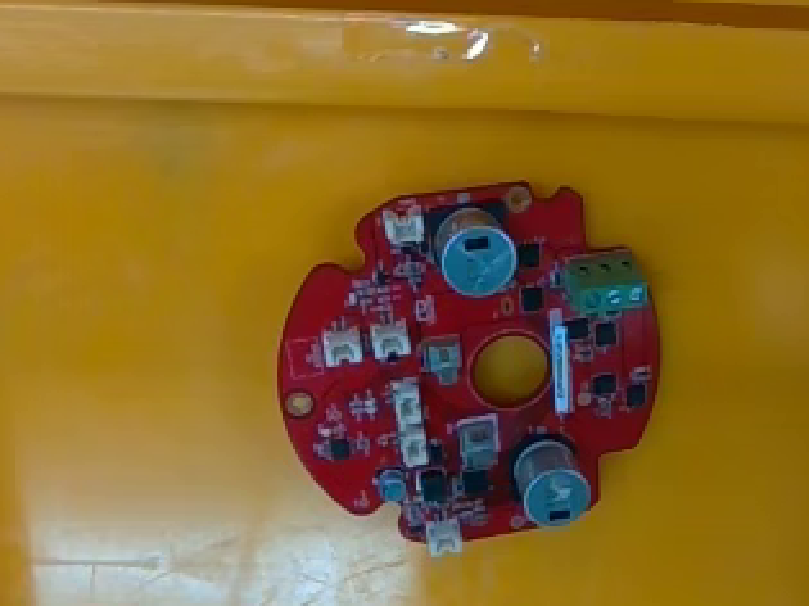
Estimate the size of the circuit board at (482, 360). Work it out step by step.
Actual size ≈ 9.1 cm
Edges: (284, 411), (652, 318)
Size in pixels = √((652 − 284)² + (411 − 318)²) = 380 px
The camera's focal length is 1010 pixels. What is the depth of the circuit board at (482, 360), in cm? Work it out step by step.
Distance = focal length × actual size / size in pixels = 1010 × 9.1 / 380 = 24.2 cm
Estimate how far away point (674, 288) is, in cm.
24.5
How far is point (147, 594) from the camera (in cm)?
27.2
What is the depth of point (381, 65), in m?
0.159
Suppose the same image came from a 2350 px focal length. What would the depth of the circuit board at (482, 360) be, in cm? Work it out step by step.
Distance = focal length × actual size / size in pixels = 2350 × 9.1 / 380 = 56.3 cm
